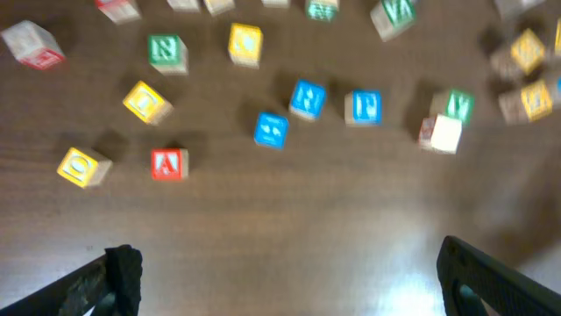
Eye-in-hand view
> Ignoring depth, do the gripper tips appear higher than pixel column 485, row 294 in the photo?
Yes.
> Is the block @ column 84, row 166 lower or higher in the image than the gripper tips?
The block @ column 84, row 166 is higher in the image.
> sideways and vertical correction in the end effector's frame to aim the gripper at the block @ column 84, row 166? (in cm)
Move 19.9 centimeters to the left and 6.1 centimeters down.
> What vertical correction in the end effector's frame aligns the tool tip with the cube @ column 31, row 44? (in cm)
The gripper's vertical error to the cube @ column 31, row 44, expressed in its own frame, is 5.1 centimeters up.
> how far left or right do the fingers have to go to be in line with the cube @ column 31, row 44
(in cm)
About 24.7 centimeters to the left, I think.
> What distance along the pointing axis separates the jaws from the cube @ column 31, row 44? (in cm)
Roughly 23.0 centimeters.
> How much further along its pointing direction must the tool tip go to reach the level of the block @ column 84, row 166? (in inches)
Around 7.2 inches to go.
